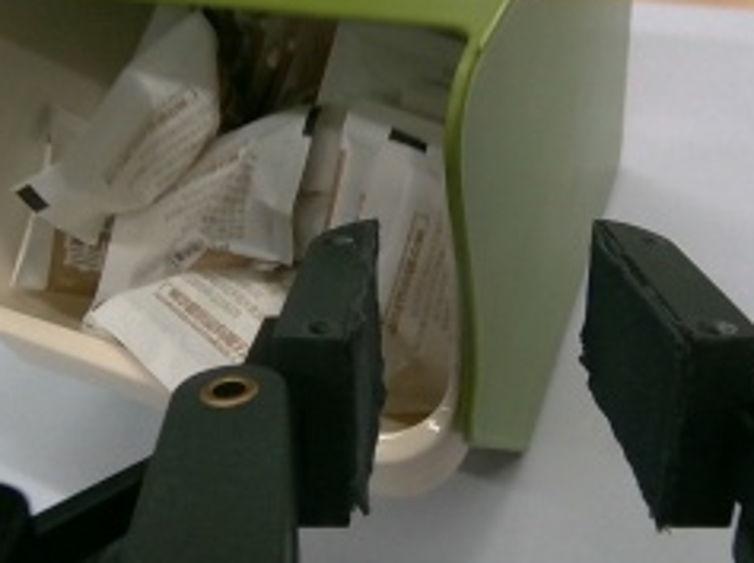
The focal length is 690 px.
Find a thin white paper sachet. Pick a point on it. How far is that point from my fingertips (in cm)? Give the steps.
Where the fingertips would meet: at (483, 275), depth ≈ 11.2 cm
Thin white paper sachet: at (144, 135), depth ≈ 15.7 cm
Forward = object depth − fingertip depth = 15.7 − 11.2 = 4.5 cm
Right of the fingertips ≈ -7.3 cm
Down from the fingertips ≈ -2.9 cm
Distance = √(forward² + right² + down²) = √(4.5² + (-7.3)² + (-2.9)²) = 9.1 cm
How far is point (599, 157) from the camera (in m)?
0.201
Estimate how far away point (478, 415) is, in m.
0.123
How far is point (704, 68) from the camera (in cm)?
28.3
